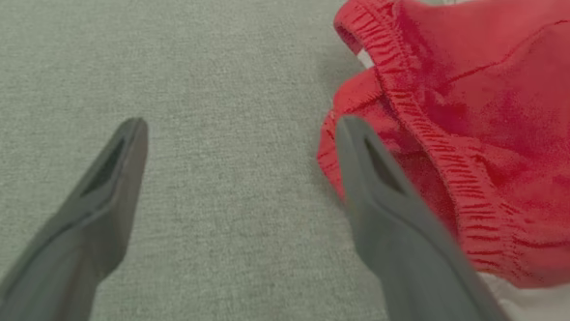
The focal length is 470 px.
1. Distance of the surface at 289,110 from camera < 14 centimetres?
no
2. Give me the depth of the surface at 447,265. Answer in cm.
It's about 7.7 centimetres away.
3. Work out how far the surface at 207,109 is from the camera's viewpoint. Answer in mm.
261 millimetres from the camera.
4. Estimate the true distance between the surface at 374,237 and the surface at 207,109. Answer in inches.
Close to 7.3 inches.
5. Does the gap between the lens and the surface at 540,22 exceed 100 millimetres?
yes
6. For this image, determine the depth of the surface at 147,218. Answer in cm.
I'd estimate 21.2 centimetres.
